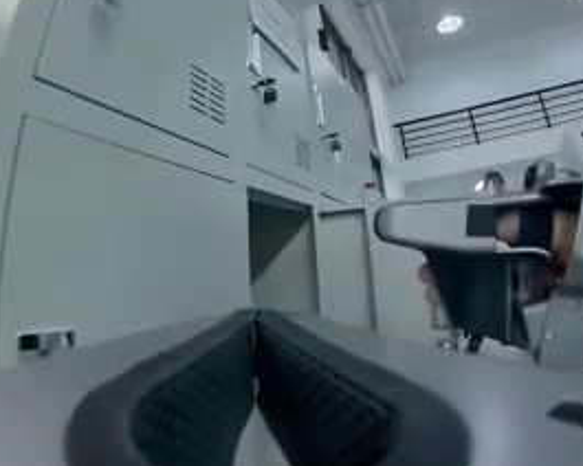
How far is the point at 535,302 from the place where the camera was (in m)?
0.190

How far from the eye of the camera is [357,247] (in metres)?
0.646

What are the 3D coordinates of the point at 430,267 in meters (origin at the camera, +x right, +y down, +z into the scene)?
(0.102, 0.028, 0.247)

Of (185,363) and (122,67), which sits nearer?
(185,363)

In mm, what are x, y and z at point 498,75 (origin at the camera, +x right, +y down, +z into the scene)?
(3979, -2711, 5328)

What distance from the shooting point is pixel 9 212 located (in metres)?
0.170

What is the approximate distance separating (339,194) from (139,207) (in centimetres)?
61.3

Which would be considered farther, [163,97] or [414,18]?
[414,18]

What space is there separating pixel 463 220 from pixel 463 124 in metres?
6.683

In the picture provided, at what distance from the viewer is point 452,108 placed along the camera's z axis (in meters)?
5.787

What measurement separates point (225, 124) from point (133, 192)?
0.586 ft

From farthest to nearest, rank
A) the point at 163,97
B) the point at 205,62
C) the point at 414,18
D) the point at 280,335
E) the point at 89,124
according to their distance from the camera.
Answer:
the point at 414,18, the point at 205,62, the point at 163,97, the point at 89,124, the point at 280,335

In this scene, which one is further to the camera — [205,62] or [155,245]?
[205,62]

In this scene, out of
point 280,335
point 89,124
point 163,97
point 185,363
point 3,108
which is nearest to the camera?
point 185,363

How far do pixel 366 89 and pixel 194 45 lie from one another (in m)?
6.272

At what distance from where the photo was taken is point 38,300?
18.8 centimetres

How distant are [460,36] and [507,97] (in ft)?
4.673

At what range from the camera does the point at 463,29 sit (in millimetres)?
4918

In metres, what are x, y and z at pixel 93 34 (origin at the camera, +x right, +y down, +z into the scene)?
(-0.172, -0.166, 0.220)

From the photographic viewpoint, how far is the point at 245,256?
0.419 m

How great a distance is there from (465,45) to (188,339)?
7.140 meters

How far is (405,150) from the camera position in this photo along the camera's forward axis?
6.272m

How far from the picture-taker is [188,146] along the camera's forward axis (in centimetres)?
33.3
